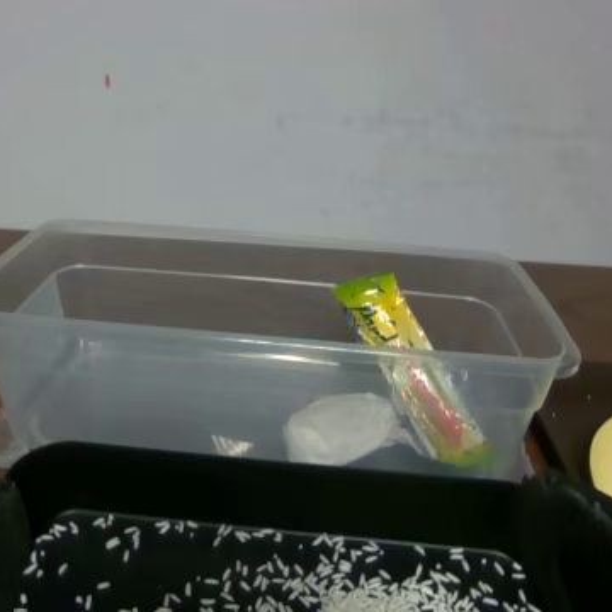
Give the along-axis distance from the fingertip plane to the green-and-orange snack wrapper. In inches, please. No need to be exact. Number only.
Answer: 6
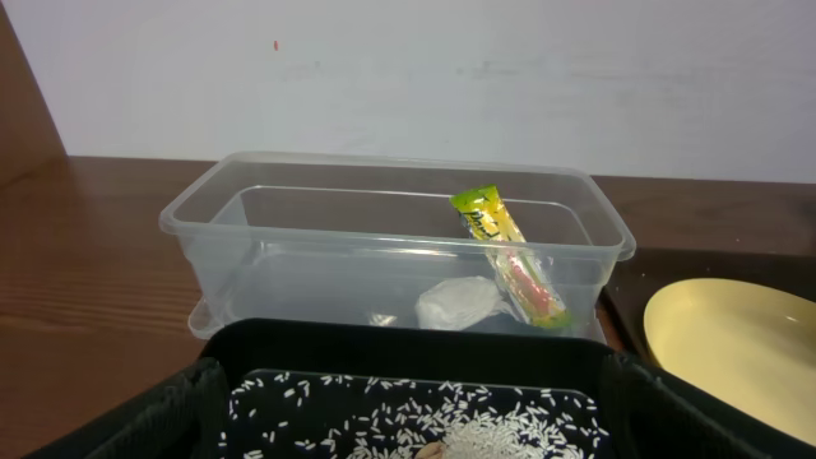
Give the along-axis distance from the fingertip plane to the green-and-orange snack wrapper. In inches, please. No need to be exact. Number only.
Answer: 10
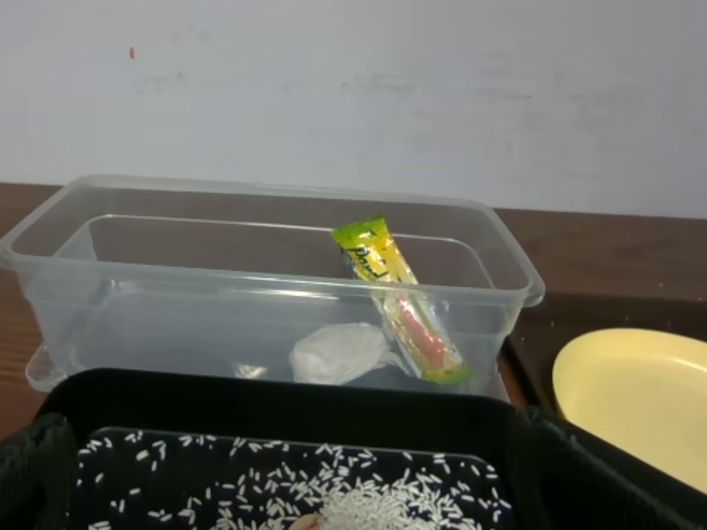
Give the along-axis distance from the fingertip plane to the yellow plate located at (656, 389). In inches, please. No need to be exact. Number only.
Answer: 8
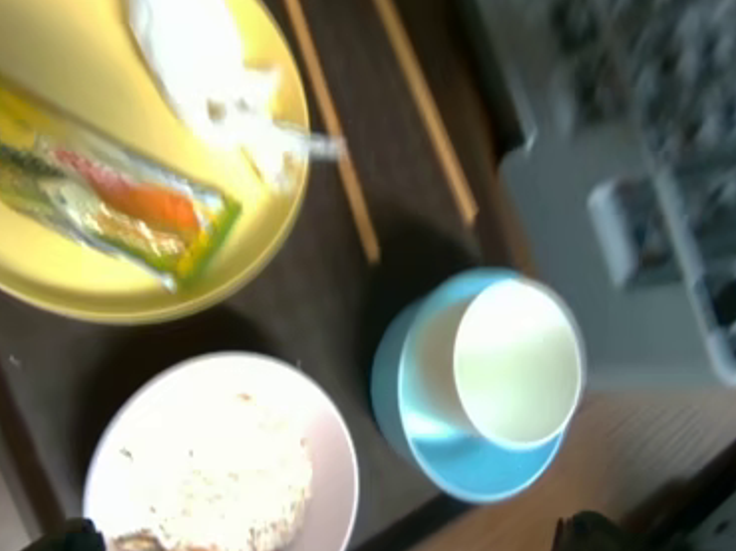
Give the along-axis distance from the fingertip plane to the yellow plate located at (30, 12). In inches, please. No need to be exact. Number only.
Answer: 10
